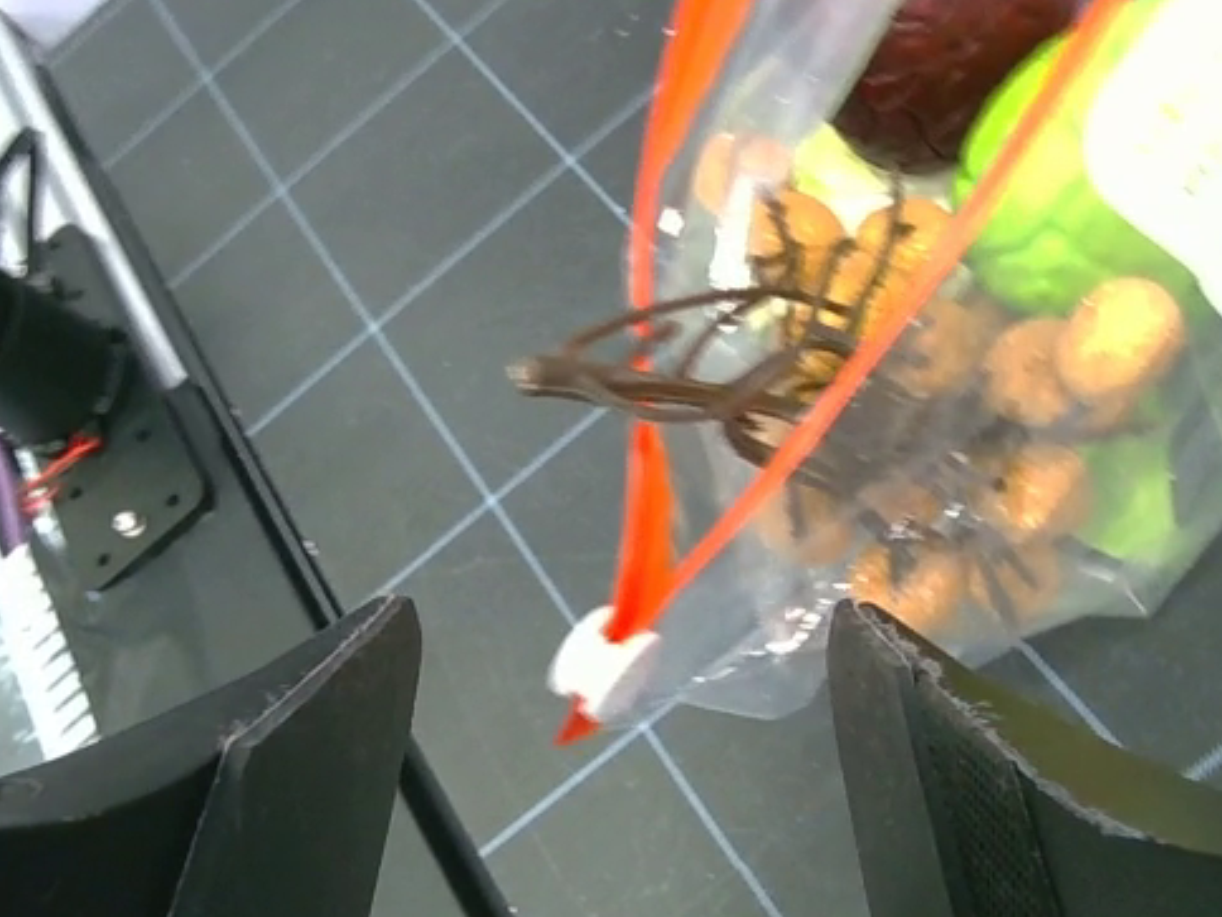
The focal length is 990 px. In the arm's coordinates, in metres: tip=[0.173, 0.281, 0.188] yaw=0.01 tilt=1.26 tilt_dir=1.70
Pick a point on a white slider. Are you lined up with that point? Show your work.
White slider: at (614, 673)
Going straight down, the gripper lands at: (816, 761)
Error right in the image: about -0.014 m
Error up in the image: about 0.001 m
Image right, in the arm's axes = (cos(yaw), sin(yaw)) = (cos(0.01), sin(0.01)) = (1.000, 0.010)
Image up, in the arm's axes = (-sin(yaw), cos(yaw)) = (-0.010, 1.000)
Move = error right * image right + error up * image up = -0.014 * (1.000, 0.010) + 0.001 * (-0.010, 1.000) = (-0.014, 0.001) m
Goal = tip + move = (0.173, 0.281) + (-0.014, 0.001) = (0.159, 0.282) m
Distance to move = sqrt((-0.014)^2 + 0.001^2) = 0.014 m
Lined up (within 0.02 m)? 0.014 < 0.02, so yes
